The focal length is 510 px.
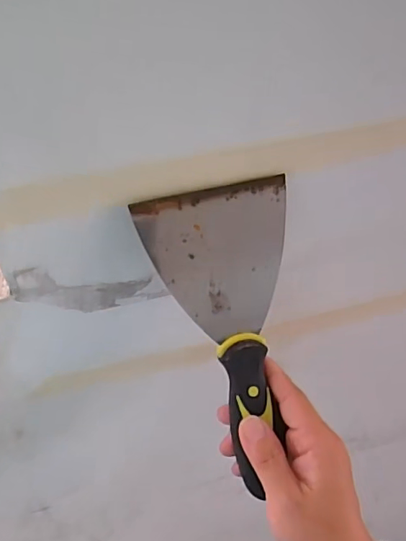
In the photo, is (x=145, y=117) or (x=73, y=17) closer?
(x=73, y=17)

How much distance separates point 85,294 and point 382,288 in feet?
0.822

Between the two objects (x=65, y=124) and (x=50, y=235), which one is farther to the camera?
(x=65, y=124)

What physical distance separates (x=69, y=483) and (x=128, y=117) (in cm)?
34.7

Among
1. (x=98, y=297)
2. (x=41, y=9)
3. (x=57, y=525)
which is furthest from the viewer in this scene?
(x=57, y=525)

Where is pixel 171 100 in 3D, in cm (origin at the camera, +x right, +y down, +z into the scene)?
(-2.8, -15.2, 46.2)

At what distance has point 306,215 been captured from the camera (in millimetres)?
348

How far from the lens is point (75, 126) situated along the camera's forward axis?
1.423 feet

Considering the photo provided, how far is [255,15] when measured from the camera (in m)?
0.457

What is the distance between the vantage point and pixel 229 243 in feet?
1.018

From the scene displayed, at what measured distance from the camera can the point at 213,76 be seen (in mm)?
463

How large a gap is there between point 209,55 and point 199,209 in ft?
0.721

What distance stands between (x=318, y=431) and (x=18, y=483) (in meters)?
0.294

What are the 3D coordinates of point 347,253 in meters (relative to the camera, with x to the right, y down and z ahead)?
(0.111, -0.013, 0.389)

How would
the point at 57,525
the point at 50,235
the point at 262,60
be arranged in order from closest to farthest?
the point at 50,235 < the point at 262,60 < the point at 57,525

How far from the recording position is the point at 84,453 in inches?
18.10

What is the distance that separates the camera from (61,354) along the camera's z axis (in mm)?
366

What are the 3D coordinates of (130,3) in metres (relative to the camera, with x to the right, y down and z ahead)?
(-0.060, -0.223, 0.434)

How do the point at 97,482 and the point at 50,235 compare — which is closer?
the point at 50,235

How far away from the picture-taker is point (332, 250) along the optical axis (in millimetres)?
381

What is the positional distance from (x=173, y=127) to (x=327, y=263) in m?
0.194

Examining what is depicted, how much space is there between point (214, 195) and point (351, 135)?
0.320 ft

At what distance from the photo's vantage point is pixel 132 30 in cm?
43.9
